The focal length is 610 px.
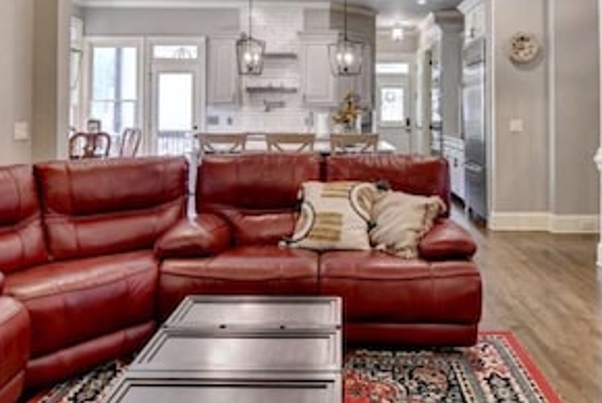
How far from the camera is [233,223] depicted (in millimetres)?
3786

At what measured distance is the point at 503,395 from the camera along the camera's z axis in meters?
2.67

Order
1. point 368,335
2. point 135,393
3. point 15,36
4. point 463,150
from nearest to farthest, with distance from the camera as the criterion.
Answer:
point 135,393
point 368,335
point 15,36
point 463,150

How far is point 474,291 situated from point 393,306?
16.1 inches

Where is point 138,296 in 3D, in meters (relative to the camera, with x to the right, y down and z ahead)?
(-0.77, 0.43, 3.13)

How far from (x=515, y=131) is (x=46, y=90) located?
4478 millimetres

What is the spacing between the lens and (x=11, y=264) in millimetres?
3178

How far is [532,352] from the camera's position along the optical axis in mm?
3156

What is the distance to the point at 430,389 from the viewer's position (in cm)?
276

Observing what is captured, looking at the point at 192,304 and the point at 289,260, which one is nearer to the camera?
the point at 192,304

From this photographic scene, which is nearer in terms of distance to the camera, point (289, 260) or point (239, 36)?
point (289, 260)

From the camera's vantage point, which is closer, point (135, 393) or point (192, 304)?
point (135, 393)

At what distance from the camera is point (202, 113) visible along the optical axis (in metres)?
9.12

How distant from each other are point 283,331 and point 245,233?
147 cm

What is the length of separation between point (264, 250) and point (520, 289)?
1.92m

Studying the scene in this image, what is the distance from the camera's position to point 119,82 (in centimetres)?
921

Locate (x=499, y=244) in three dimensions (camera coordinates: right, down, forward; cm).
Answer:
(189, 39, 571)

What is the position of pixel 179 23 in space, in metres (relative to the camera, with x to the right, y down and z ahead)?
(-1.79, -2.67, 9.00)

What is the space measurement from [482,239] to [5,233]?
4.24m

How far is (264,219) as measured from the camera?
148 inches

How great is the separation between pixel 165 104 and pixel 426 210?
649 cm

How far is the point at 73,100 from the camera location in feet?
30.3

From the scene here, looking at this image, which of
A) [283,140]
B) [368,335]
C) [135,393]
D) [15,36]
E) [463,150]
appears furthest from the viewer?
[463,150]
